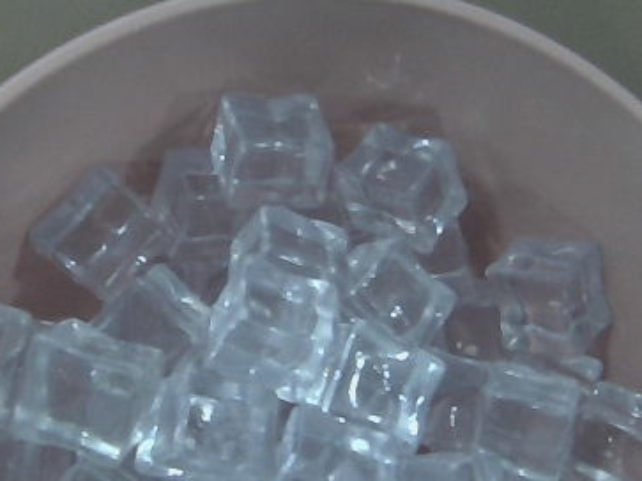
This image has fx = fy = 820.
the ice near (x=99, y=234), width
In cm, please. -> 2.4
